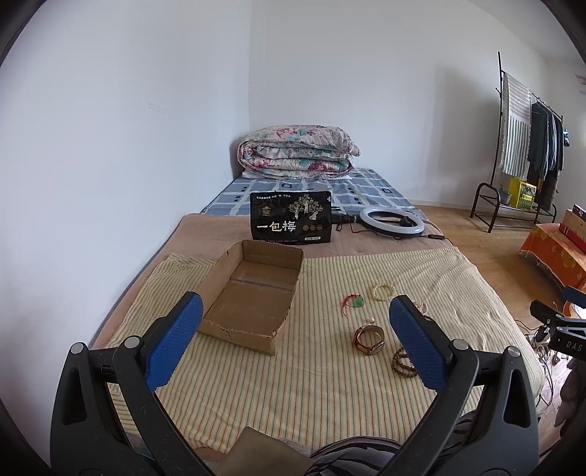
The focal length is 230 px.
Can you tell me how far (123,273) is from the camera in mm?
452

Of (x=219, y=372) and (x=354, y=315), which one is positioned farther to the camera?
(x=354, y=315)

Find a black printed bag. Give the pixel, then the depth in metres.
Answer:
(291, 218), 0.652 metres

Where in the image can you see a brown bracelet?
(369, 339)

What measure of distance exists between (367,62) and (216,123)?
133.7 cm

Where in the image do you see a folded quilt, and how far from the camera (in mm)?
(297,152), 1317 mm

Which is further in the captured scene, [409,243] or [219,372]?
[409,243]

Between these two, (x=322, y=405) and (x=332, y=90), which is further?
(x=332, y=90)

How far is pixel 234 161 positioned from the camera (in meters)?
1.382

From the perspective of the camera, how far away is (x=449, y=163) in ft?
5.624

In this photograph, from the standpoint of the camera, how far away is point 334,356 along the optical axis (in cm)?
33.9

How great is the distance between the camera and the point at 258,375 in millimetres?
306

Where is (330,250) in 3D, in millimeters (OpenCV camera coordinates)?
(106, 56, 641)

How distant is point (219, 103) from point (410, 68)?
1.597 meters

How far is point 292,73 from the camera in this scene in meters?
1.463

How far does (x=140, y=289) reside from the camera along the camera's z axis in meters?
0.450

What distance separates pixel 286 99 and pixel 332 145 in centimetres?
68.0

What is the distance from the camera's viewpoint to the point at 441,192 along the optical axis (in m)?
1.854

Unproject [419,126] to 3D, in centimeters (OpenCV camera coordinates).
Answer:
(109.5, -90.9, 159.6)

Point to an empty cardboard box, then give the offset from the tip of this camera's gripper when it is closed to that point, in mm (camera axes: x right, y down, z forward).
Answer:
(253, 293), offset (-87, 100, 339)

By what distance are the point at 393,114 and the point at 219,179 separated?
147.1 centimetres

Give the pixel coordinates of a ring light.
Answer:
(392, 222)
